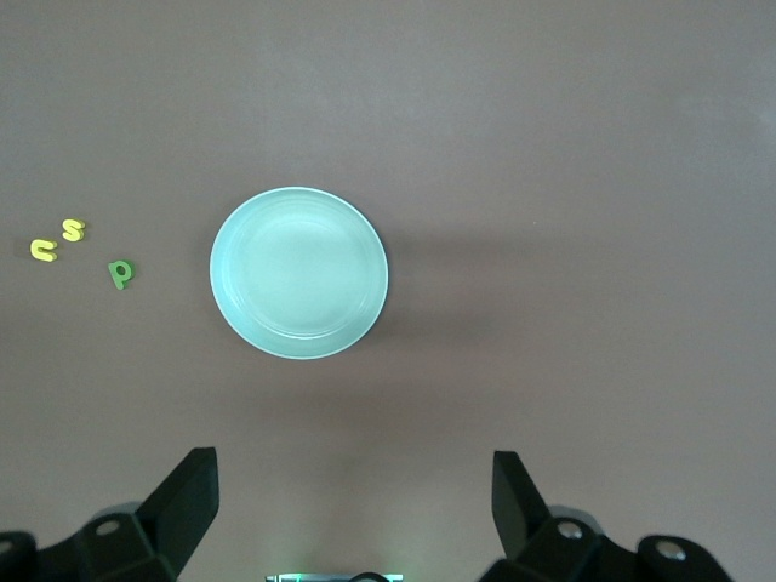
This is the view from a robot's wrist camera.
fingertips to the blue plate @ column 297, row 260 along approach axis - 0.387 m
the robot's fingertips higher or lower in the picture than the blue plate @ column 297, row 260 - lower
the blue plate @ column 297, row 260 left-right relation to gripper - left
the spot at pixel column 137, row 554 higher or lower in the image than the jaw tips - lower
